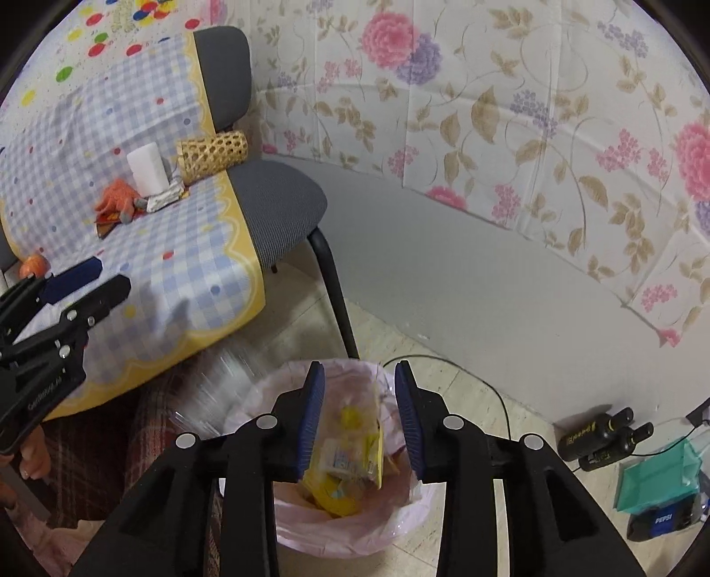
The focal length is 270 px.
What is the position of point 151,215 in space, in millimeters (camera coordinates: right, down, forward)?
(-337, -143, 337)

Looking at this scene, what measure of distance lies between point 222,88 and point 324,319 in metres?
0.656

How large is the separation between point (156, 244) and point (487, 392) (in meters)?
0.750

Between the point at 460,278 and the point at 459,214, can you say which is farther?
the point at 460,278

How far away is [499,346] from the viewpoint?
0.534m

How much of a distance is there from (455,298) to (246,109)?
0.595 metres

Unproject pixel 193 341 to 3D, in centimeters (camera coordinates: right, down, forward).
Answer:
(-17.2, 4.1, 24.7)

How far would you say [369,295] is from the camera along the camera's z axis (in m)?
0.752

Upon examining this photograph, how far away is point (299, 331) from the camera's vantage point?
0.761 meters

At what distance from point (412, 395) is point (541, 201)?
0.377 m

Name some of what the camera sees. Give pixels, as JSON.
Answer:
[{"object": "yellow wrapper", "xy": [355, 462]}, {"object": "teal box", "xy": [657, 480]}, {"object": "cable", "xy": [444, 360]}]

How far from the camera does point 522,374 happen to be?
0.530m

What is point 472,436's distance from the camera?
0.068m

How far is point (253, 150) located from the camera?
0.678m

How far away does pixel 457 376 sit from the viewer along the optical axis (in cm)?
66.2

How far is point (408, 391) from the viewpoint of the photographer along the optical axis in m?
0.096

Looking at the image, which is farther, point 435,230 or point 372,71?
point 435,230

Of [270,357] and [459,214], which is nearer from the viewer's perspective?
[459,214]
